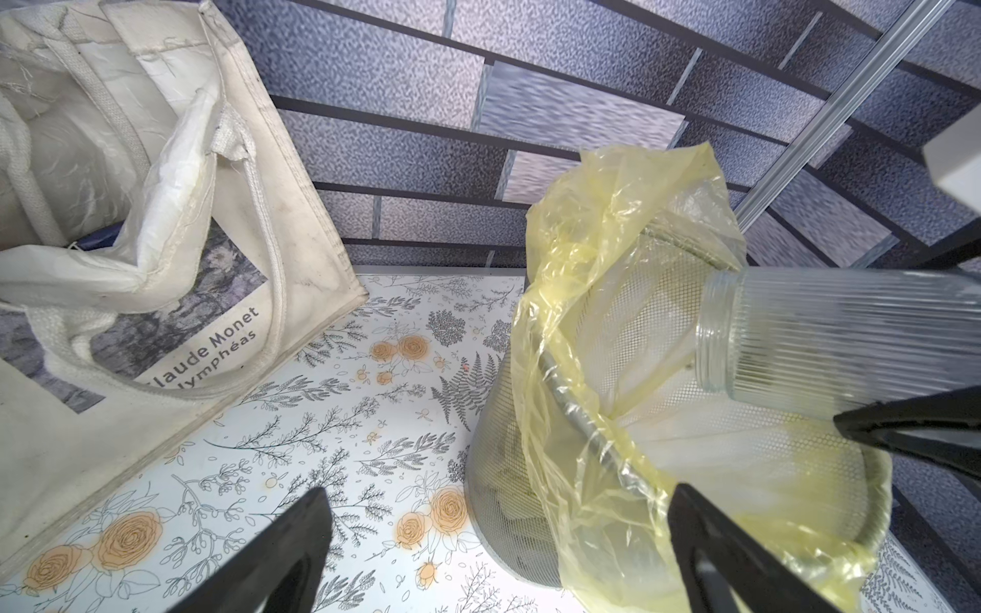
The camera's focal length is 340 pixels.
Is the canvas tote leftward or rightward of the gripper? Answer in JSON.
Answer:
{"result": "left"}
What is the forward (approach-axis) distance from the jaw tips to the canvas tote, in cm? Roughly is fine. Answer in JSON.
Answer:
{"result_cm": 22}
